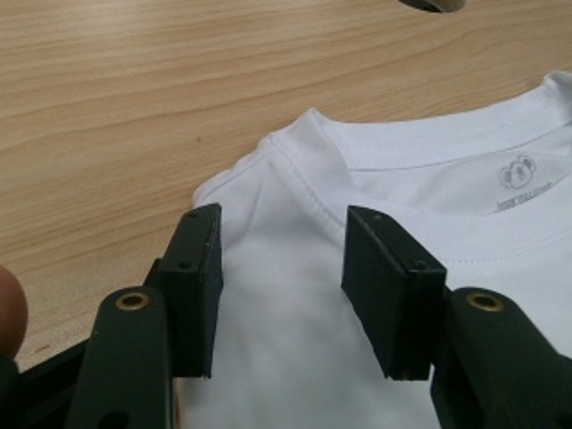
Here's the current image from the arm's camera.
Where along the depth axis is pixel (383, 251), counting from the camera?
Approximately 8.0 centimeters.
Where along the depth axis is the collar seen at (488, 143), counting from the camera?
Approximately 16.3 centimeters.
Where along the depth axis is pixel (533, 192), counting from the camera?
Approximately 15.0 centimeters.
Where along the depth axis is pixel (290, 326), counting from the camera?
Approximately 10.8 centimeters.
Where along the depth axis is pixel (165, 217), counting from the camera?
Approximately 11.9 centimeters.
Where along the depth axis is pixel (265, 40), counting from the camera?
Approximately 17.5 centimeters.
